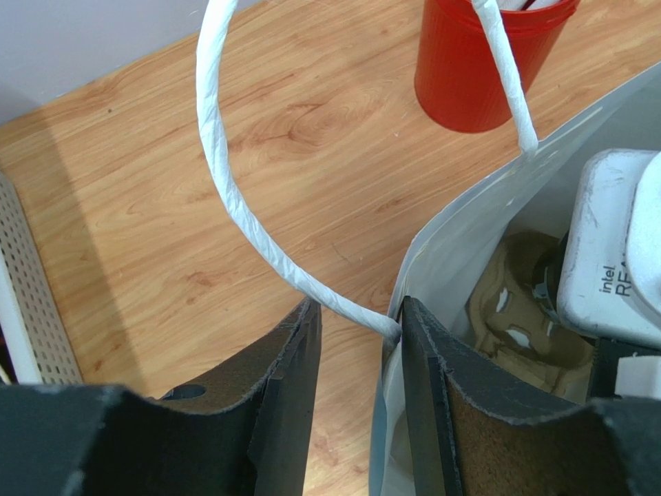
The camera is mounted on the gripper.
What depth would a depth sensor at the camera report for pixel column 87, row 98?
18in
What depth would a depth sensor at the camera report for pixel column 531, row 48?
12in
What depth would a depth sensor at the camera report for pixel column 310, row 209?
16in
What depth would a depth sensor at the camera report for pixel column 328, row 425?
15in
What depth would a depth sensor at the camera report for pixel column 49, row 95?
18in
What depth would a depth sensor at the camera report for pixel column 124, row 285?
16in
